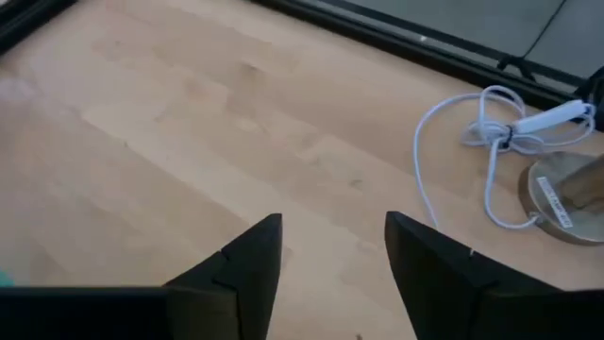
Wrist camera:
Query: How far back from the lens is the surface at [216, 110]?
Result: Roughly 40.0 centimetres
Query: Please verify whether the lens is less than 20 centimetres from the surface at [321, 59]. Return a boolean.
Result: False
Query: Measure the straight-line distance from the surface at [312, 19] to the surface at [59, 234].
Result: Roughly 43.0 centimetres
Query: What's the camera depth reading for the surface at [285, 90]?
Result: Roughly 40.6 centimetres
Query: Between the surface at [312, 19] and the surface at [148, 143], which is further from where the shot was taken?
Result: The surface at [312, 19]
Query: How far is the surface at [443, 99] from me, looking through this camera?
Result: Roughly 38.0 centimetres
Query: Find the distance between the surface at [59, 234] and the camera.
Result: Roughly 33.8 centimetres
